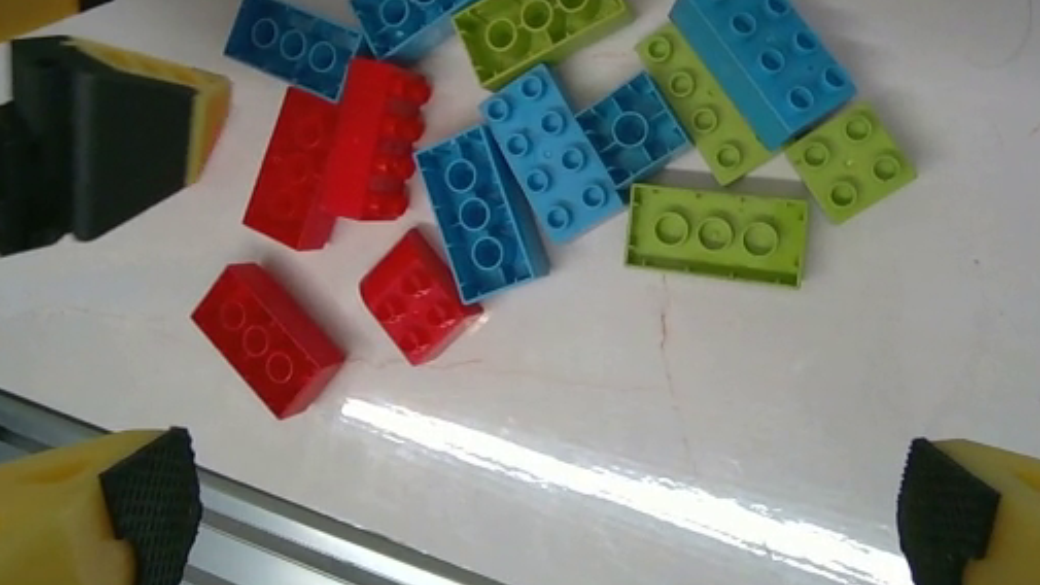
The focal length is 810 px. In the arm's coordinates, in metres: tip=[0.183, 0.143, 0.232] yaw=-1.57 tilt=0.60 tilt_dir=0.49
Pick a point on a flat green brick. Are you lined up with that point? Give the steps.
Flat green brick: at (717, 235)
Going straight down, the gripper lands at: (727, 306)
Error right in the picture ≈ -0.003 m
Error up in the picture ≈ 0.026 m
Picture right, in the arm's axes = (cos(yaw), sin(yaw)) = (cos(-1.57), sin(-1.57)) = (0.001, -1.000)
Picture up, in the arm's axes = (-sin(yaw), cos(yaw)) = (1.000, 0.001)
Move = error right * picture right + error up * picture up = -0.003 * (0.001, -1.000) + 0.026 * (1.000, 0.001) = (0.026, 0.003) m
Goal = tip + move = (0.183, 0.143) + (0.026, 0.003) = (0.209, 0.146) m
Length of the move = sqrt(0.026^2 + 0.003^2) = 0.026 m
Lined up (within 0.02 m)? 0.026 >= 0.02, so no
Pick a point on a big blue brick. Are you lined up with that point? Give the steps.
Big blue brick: at (763, 50)
Going straight down, the gripper lands at: (727, 306)
Error right in the picture ≈ 0.015 m
Error up in the picture ≈ 0.088 m
Picture right, in the arm's axes = (cos(yaw), sin(yaw)) = (cos(-1.57), sin(-1.57)) = (0.001, -1.000)
Picture up, in the arm's axes = (-sin(yaw), cos(yaw)) = (1.000, 0.001)
Move = error right * picture right + error up * picture up = 0.015 * (0.001, -1.000) + 0.088 * (1.000, 0.001) = (0.088, -0.015) m
Goal = tip + move = (0.183, 0.143) + (0.088, -0.015) = (0.271, 0.128) m
Length of the move = sqrt(0.088^2 + (-0.015)^2) = 0.089 m
Lined up (within 0.02 m)? 0.089 >= 0.02, so no
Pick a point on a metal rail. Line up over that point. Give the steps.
Metal rail: at (357, 575)
Going straight down, the gripper lands at: (727, 306)
Error right in the picture ≈ -0.160 m
Error up in the picture ≈ -0.122 m
Picture right, in the arm's axes = (cos(yaw), sin(yaw)) = (cos(-1.57), sin(-1.57)) = (0.001, -1.000)
Picture up, in the arm's axes = (-sin(yaw), cos(yaw)) = (1.000, 0.001)
Move = error right * picture right + error up * picture up = -0.160 * (0.001, -1.000) + (-0.122) * (1.000, 0.001) = (-0.122, 0.160) m
Goal = tip + move = (0.183, 0.143) + (-0.122, 0.160) = (0.061, 0.303) m
Length of the move = sqrt((-0.122)^2 + 0.160^2) = 0.201 m
Lined up before moving (within 0.02 m)? 0.201 >= 0.02, so no
